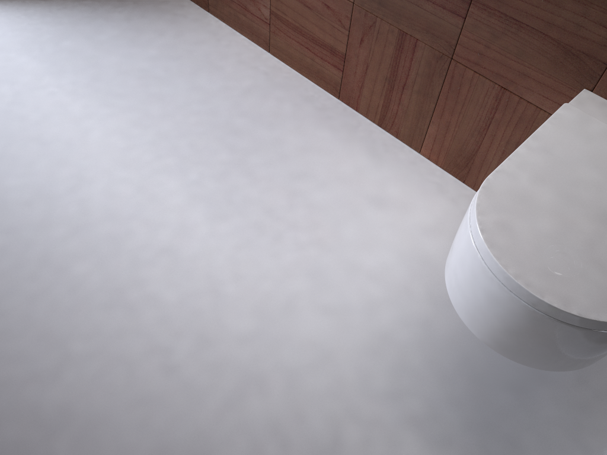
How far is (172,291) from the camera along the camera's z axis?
118 cm

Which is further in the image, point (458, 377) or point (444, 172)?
point (444, 172)

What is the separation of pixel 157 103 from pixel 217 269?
62 centimetres

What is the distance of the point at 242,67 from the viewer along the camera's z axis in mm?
1704

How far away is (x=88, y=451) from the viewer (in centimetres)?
97

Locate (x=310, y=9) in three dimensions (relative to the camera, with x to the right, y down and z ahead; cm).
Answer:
(2, -63, 151)

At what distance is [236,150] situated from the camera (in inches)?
57.9

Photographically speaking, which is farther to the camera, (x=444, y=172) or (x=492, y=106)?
(x=444, y=172)

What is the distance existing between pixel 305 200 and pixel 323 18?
539mm

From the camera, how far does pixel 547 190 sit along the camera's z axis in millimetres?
849

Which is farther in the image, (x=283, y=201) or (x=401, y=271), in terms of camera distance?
(x=283, y=201)

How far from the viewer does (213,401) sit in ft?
3.40

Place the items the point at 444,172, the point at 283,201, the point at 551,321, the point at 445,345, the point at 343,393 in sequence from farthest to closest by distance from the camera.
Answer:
the point at 444,172 → the point at 283,201 → the point at 445,345 → the point at 343,393 → the point at 551,321

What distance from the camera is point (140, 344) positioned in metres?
1.10

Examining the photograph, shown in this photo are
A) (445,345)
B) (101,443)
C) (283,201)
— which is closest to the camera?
(101,443)

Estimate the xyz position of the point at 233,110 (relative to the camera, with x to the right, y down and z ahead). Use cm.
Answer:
(-21, -35, 157)

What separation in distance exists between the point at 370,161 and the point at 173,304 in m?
0.67

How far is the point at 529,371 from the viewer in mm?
1127

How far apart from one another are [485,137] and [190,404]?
3.06 feet

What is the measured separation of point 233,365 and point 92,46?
1208 millimetres

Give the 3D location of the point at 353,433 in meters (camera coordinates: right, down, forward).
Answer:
(0.10, 0.40, 1.02)

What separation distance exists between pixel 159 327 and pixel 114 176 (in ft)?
1.55

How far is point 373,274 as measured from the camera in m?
1.25
